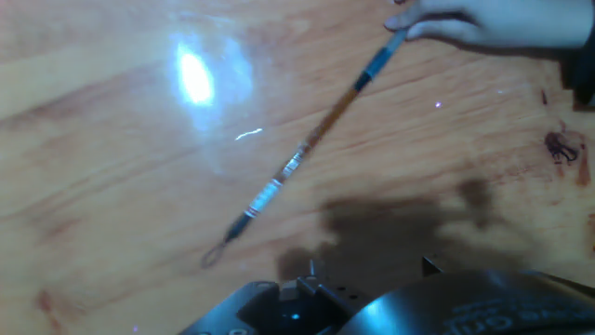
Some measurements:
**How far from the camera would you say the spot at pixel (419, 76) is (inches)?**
13.9 in

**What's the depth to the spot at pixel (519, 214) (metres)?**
0.369 m

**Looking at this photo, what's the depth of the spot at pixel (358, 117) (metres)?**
0.349 m

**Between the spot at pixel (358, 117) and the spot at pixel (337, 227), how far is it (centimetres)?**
9.4 cm

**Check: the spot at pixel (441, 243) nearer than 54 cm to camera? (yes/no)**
yes

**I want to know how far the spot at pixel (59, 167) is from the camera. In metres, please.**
0.329 m

